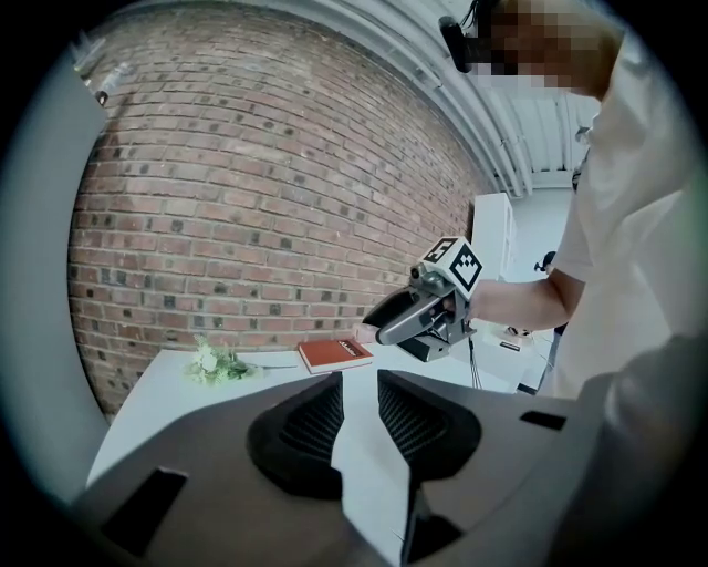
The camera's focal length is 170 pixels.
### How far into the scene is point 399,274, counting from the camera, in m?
0.87 metres

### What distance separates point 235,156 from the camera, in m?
0.39 metres

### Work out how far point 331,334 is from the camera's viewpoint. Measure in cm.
70 centimetres

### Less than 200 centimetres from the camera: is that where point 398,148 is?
yes

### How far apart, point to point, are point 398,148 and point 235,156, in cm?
77 centimetres

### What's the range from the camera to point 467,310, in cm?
22 centimetres

